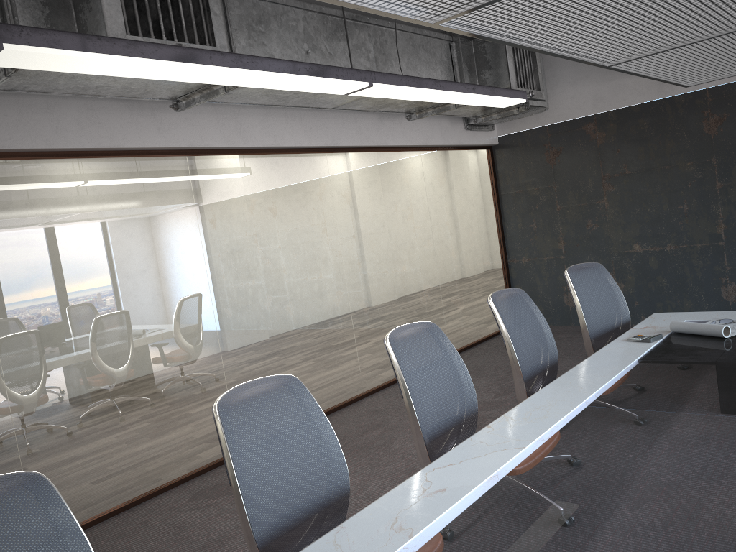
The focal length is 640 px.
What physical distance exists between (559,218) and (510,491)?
6393 millimetres

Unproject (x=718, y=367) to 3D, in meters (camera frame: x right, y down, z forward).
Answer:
(1.66, 0.43, 3.02)

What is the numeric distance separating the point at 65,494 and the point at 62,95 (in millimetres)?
2541

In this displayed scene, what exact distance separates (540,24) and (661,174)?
5.41 metres

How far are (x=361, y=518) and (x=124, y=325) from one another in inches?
117

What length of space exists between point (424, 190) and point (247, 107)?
8.62 ft

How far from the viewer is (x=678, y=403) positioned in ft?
8.62

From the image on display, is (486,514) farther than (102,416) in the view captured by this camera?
No

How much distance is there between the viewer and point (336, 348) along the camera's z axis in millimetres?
6005

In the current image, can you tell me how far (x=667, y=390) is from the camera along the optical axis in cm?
281

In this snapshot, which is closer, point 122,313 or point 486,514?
point 486,514

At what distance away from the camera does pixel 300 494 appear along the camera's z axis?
2238 mm

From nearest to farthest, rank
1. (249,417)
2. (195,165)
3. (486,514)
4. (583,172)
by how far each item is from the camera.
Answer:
(486,514) < (249,417) < (195,165) < (583,172)

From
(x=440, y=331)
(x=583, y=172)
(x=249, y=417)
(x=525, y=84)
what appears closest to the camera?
(x=249, y=417)

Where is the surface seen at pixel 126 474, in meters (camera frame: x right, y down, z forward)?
(-1.66, 1.36, 4.37)

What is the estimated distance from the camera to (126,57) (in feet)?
8.31

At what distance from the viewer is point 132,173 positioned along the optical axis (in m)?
4.54

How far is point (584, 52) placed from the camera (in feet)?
9.87

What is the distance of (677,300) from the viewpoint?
285 inches

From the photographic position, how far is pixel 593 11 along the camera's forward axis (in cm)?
235

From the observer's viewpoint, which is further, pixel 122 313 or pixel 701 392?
pixel 122 313

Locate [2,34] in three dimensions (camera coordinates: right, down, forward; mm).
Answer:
(-1253, -827, 2186)

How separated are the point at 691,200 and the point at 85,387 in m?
6.28
